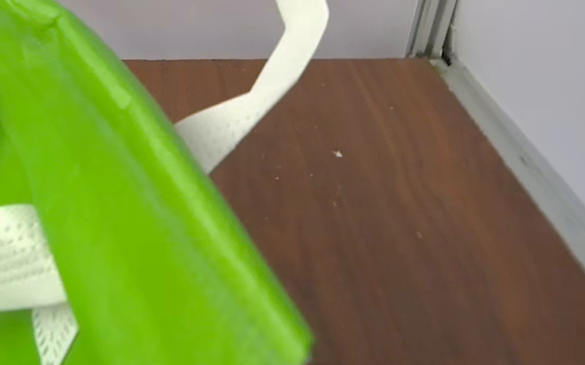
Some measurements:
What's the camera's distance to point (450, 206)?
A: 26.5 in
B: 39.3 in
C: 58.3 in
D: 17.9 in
D

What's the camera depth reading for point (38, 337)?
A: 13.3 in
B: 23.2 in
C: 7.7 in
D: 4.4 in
D

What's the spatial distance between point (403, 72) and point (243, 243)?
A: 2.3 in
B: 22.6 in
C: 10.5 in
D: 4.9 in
B

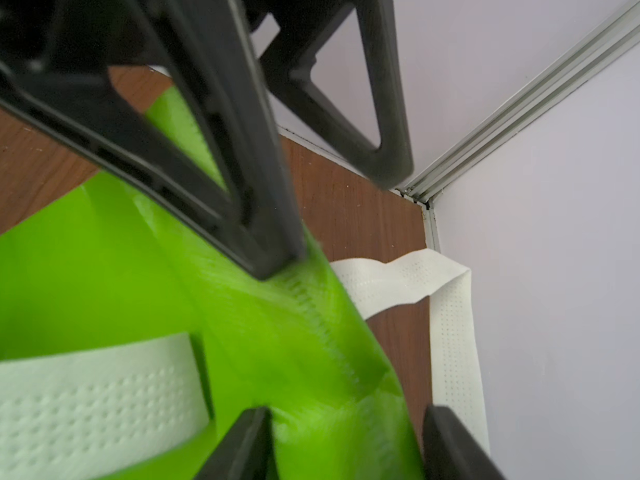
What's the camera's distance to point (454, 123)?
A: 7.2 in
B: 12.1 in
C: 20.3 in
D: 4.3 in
C

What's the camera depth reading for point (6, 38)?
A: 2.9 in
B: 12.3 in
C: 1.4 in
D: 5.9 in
A

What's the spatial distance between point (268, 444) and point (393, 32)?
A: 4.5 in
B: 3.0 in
A

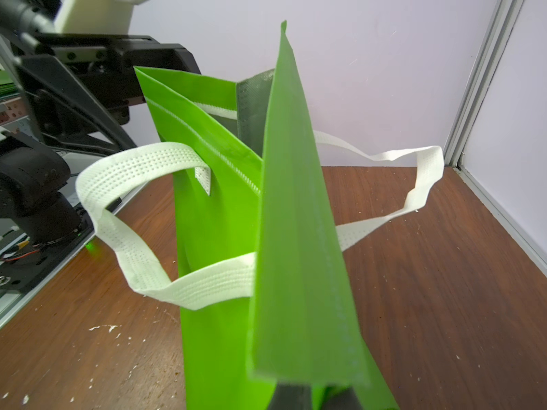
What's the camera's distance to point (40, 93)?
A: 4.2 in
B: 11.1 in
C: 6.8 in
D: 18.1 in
C

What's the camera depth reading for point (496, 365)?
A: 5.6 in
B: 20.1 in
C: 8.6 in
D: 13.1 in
C

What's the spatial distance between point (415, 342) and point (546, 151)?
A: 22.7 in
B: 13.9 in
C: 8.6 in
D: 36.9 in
B

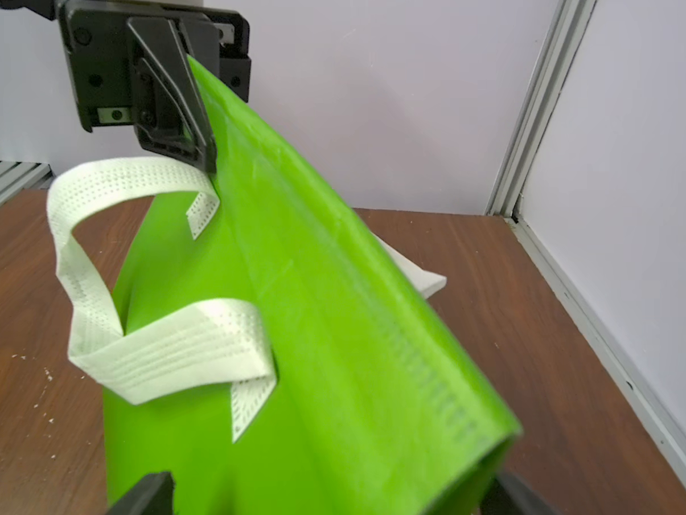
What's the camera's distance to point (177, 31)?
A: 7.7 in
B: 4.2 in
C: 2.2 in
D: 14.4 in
A

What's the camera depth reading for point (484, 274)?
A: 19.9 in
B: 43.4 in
A

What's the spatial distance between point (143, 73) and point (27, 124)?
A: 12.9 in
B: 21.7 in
B

